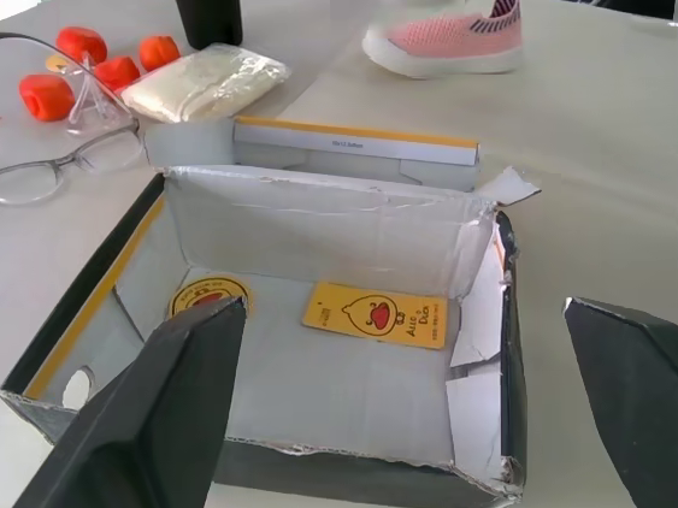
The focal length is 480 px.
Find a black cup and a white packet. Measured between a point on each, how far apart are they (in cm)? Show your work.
Black cup: at (210, 18), depth ~ 42.9 cm
White packet: at (218, 82), depth ~ 37.5 cm
Offset across the image ~ 8.7 cm
Depth offset = 42.9 - 37.5 = 5.4 cm
Total distance = sqrt(offset across the image**2 + depth offset**2) = sqrt(8.7**2 + 5.4**2) = 10.2 cm
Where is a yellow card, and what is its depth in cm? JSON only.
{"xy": [375, 315], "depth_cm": 25.1}
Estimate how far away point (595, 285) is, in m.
0.286
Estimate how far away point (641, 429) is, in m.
0.073
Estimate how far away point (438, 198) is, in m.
0.221
